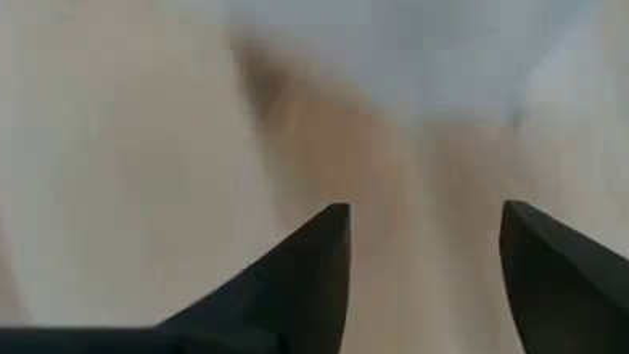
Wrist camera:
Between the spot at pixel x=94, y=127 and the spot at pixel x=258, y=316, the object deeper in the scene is the spot at pixel x=94, y=127.
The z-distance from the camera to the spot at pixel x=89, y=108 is 0.18 m.
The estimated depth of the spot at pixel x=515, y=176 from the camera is 0.16 m.
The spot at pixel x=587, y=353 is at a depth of 0.07 m.
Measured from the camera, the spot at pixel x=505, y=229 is 0.10 m away.
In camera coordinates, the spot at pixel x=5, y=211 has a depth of 0.18 m.
